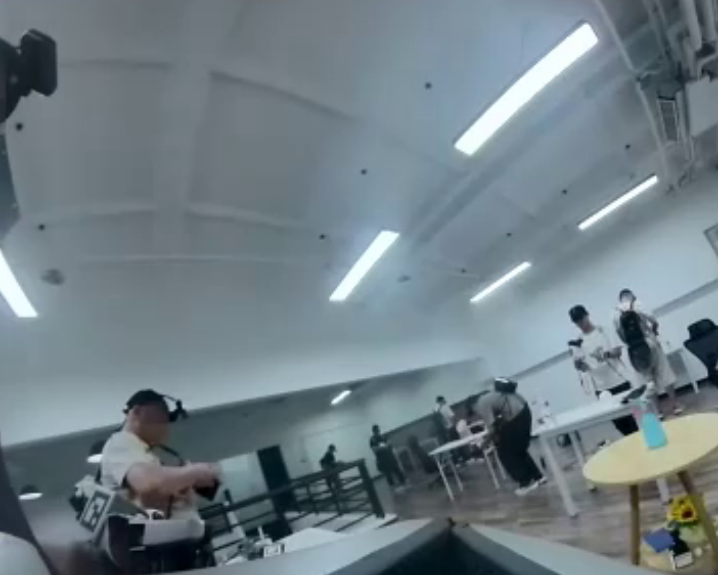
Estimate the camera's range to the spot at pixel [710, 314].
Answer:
Somewhere near 122.4in.
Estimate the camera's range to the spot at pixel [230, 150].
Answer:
Somewhere near 126.0in.
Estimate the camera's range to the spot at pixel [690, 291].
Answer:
Somewhere near 136.0in.
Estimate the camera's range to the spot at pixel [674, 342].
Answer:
Somewhere near 141.4in.
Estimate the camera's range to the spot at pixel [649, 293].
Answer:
Somewhere near 161.1in.
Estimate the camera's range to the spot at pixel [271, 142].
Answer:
Somewhere near 126.9in.
